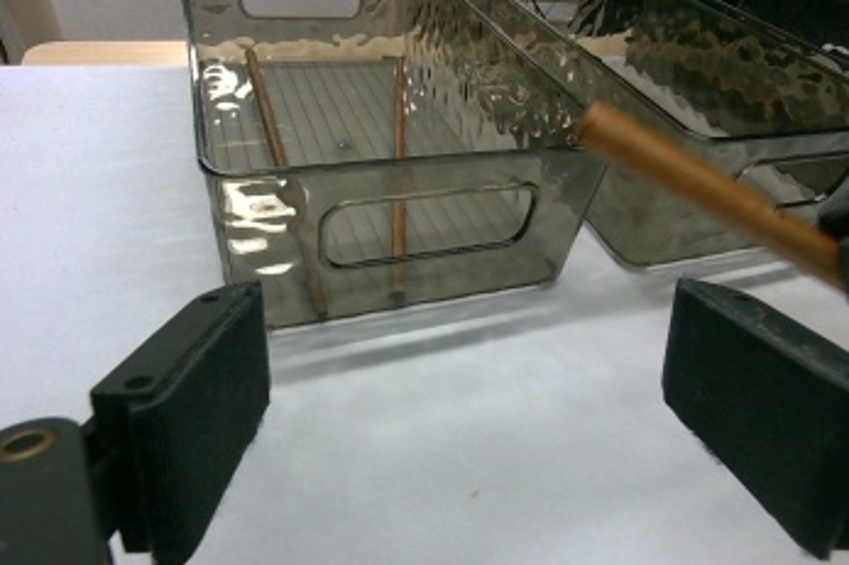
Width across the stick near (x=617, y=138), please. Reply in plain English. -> To grasp the stick near (x=617, y=138), the gripper must open about 1.1 centimeters.
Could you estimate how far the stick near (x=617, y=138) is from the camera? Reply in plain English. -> Relative to the camera, the stick near (x=617, y=138) sits at a depth of 14.5 centimeters.
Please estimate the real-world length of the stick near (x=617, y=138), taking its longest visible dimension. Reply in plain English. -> The longest visible dimension of the stick near (x=617, y=138) is 8.2 centimeters.
